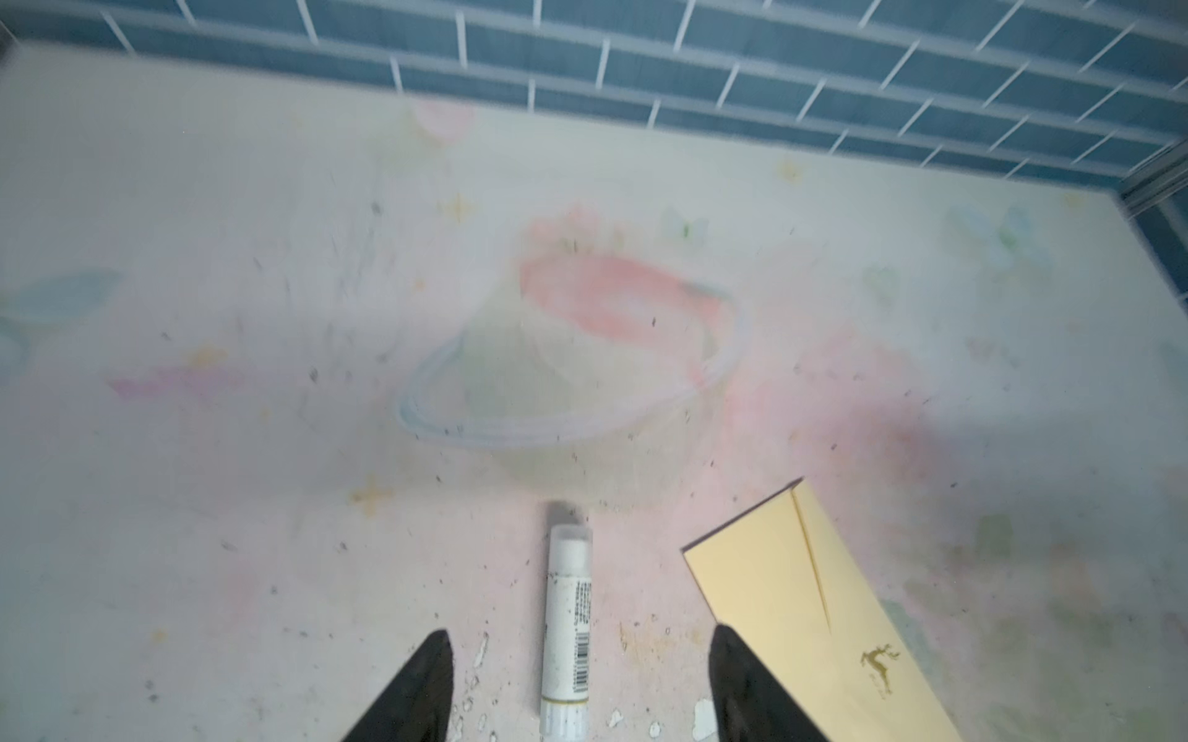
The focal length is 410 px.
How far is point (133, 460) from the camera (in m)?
0.238
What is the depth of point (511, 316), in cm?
31.0
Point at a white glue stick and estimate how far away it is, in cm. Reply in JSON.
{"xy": [571, 539], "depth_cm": 25.0}
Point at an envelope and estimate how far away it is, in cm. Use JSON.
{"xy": [777, 575], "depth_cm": 27.4}
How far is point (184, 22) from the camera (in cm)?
34.2
